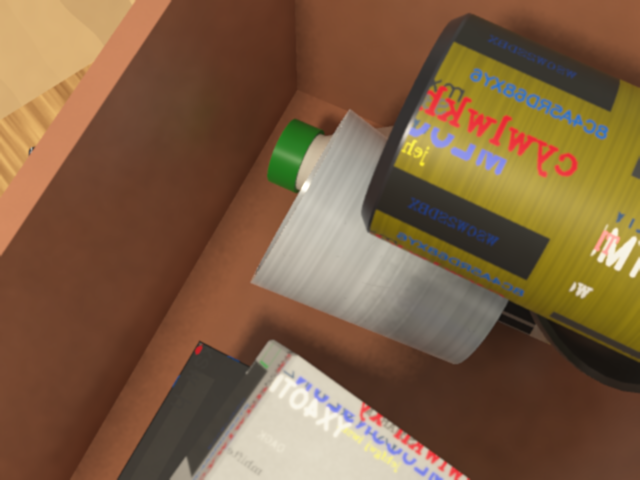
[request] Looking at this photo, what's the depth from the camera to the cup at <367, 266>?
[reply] Somewhere near 35.7 cm.
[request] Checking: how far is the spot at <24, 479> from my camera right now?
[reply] It's about 38.0 cm away.
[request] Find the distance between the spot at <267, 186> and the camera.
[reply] Depth: 48.5 cm.
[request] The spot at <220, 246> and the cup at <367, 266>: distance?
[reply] Roughly 13.0 cm in a straight line.
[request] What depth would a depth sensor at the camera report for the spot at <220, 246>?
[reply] 47.2 cm from the camera.
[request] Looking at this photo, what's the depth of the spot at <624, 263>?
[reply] Estimated at 28.4 cm.
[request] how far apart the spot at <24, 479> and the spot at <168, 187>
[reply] About 11.9 cm, straight-line.
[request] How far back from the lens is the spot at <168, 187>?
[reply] 39.3 cm.
